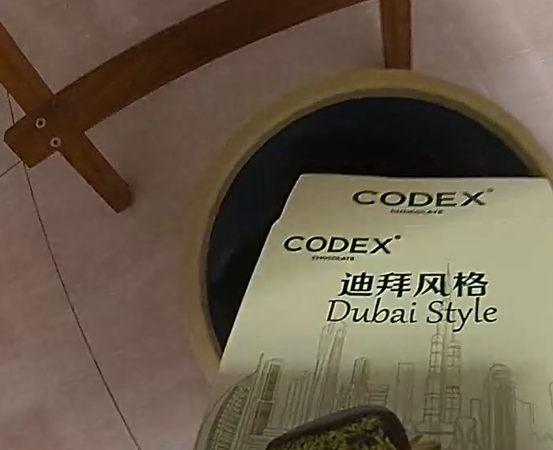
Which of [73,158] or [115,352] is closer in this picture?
[73,158]

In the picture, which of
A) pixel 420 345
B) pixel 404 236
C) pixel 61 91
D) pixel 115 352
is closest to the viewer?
pixel 420 345

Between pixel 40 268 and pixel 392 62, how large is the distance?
46.4 centimetres

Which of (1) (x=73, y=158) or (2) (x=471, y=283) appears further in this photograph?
(1) (x=73, y=158)

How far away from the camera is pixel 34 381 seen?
53.8cm

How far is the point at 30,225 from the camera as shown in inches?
22.00

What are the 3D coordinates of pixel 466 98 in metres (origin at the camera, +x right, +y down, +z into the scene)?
(0.106, -0.078, 0.267)

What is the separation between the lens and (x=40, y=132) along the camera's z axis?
39.9cm

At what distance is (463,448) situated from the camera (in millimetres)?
83

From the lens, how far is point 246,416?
0.102 metres

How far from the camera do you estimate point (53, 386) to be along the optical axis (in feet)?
1.754

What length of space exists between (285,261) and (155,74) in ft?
1.051

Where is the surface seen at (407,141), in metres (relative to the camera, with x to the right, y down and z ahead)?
(0.089, -0.060, 0.335)

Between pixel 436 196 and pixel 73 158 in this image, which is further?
pixel 73 158

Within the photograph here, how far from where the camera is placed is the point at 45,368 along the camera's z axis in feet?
1.765

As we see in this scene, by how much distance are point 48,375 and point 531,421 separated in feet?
1.900

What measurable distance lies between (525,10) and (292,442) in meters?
0.616

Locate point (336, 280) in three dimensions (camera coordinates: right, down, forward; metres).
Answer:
(0.016, 0.015, 0.127)

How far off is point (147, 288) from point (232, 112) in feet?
0.696

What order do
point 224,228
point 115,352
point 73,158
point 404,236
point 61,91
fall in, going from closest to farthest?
point 404,236
point 224,228
point 61,91
point 73,158
point 115,352

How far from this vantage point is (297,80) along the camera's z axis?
1.771ft

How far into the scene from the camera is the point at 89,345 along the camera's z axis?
536 millimetres

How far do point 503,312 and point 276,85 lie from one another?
47.4cm
